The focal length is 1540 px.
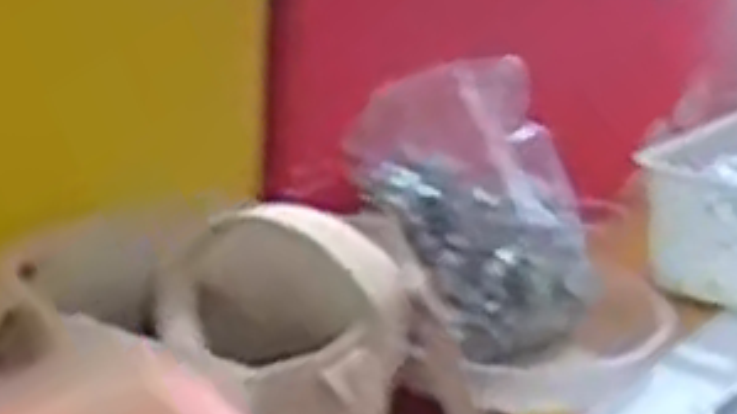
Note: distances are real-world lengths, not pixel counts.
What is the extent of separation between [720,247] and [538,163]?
174 millimetres

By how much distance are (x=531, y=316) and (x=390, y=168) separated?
14.8 cm

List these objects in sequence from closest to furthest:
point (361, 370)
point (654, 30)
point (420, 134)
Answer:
1. point (361, 370)
2. point (420, 134)
3. point (654, 30)

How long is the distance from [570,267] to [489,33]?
10.19 inches

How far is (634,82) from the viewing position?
143.4 centimetres

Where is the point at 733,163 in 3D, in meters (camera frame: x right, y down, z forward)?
(0.323, -0.038, 1.342)

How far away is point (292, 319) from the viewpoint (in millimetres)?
879

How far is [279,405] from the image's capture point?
2.319 feet

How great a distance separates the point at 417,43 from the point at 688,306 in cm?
31.7

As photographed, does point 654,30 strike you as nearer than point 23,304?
No

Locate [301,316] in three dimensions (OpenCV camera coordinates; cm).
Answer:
(-3.8, 6.2, 88.1)

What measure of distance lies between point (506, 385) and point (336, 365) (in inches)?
13.06

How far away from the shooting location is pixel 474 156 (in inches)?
44.03

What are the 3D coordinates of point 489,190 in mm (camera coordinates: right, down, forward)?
(88, -12, 1120)

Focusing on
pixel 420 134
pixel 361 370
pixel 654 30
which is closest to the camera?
pixel 361 370

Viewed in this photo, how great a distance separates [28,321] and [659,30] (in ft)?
2.647

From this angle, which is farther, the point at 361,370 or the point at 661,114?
the point at 661,114

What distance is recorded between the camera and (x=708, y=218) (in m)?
1.225

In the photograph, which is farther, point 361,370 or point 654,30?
point 654,30

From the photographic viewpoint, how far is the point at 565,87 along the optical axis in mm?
1411

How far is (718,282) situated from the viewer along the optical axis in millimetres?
1216

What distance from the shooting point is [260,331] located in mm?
878

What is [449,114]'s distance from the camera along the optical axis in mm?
1125
